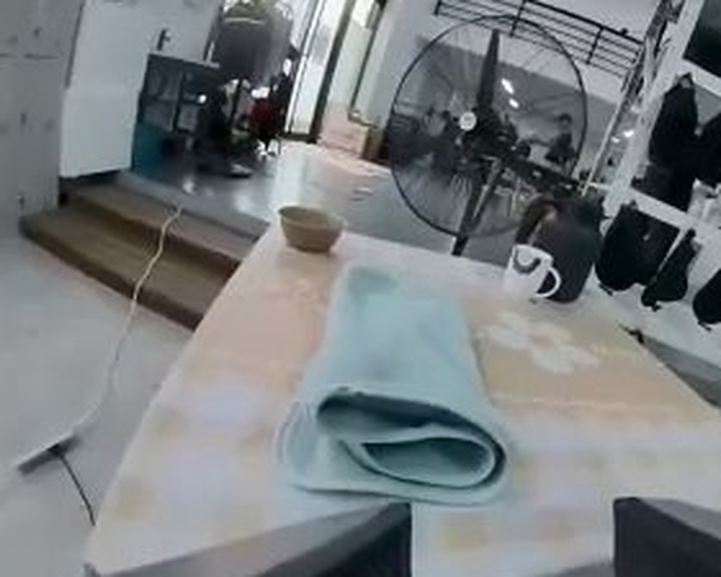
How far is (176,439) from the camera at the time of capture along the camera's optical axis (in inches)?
11.25

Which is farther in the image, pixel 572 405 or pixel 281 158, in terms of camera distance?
pixel 281 158

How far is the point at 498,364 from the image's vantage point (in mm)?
456

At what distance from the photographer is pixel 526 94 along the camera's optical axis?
120.0 centimetres

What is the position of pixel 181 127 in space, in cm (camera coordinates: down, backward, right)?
(-136.0, -343.0, -160.8)

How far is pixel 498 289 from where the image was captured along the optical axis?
715 mm

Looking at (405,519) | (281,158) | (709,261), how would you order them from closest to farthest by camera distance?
(405,519)
(709,261)
(281,158)

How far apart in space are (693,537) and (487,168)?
1.425 meters

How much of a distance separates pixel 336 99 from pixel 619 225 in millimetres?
5653

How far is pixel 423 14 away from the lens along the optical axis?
5.822m

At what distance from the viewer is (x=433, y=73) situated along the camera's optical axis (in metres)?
1.366

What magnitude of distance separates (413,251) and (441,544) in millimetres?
649

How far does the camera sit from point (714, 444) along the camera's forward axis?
33.2 cm

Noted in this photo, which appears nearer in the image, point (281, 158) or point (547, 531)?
point (547, 531)

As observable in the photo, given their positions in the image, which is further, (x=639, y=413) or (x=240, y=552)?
(x=639, y=413)

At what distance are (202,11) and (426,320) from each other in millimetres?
3832

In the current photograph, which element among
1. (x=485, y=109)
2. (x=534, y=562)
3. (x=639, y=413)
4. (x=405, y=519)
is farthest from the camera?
(x=485, y=109)

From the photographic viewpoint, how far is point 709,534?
0.142 ft

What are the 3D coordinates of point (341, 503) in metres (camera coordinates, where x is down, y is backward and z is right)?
(0.143, -0.251, -0.020)

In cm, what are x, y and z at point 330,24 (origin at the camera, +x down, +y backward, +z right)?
(-359.6, -510.0, -63.0)

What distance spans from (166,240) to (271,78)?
102.48 inches

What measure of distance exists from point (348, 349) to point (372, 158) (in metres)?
5.633

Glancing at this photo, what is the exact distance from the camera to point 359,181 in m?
4.093
